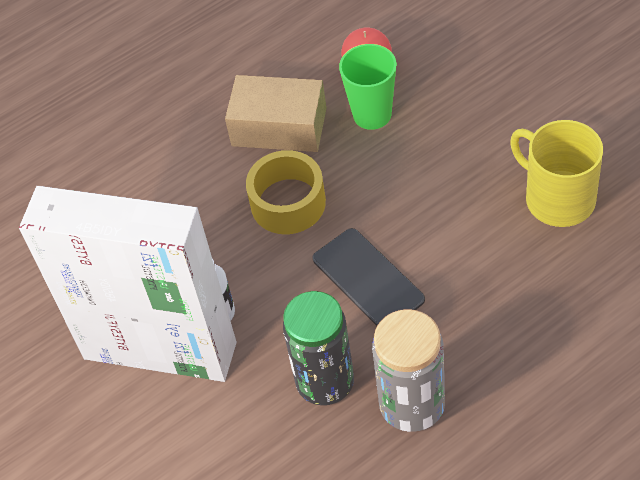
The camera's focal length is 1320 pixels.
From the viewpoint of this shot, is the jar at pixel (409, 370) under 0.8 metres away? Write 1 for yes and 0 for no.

0

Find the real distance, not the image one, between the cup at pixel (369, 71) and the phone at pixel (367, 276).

0.29 metres

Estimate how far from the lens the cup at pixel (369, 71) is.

1.72 metres

